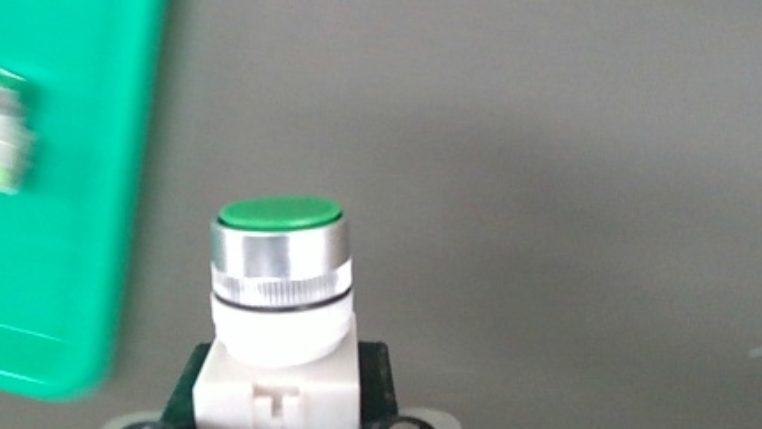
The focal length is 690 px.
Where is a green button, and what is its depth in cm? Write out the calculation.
Position in the image: (272, 212)
Edge pixels: (219, 213), (341, 213)
Size in pixels = 341 - 219 = 122 px
Real size: about 2.6 cm
Depth = focal length * real size / size in pixels = 690 * 2.6 / 122 = 14.7 cm
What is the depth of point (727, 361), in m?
0.400
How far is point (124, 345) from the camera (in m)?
0.429
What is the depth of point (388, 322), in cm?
41.0
